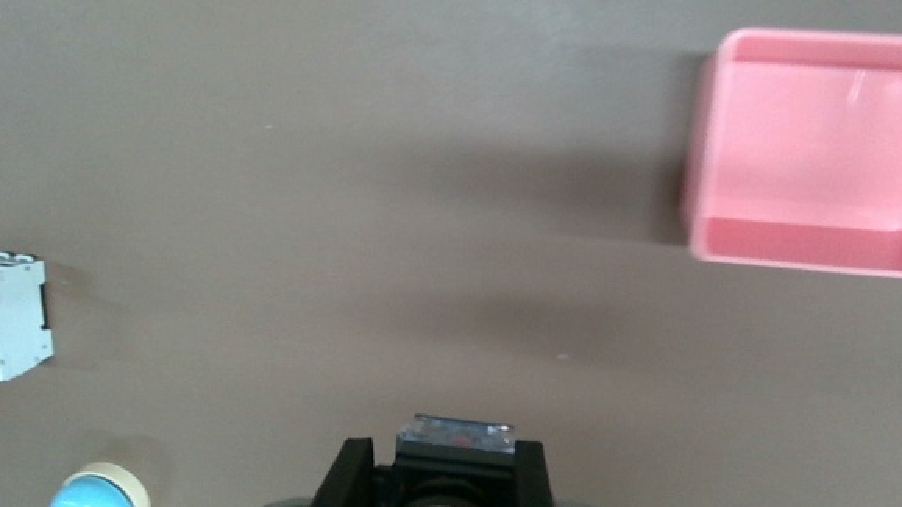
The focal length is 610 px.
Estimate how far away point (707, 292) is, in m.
0.372
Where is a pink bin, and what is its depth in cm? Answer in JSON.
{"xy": [837, 145], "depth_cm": 34.1}
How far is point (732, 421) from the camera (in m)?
0.393
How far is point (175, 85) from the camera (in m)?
0.374
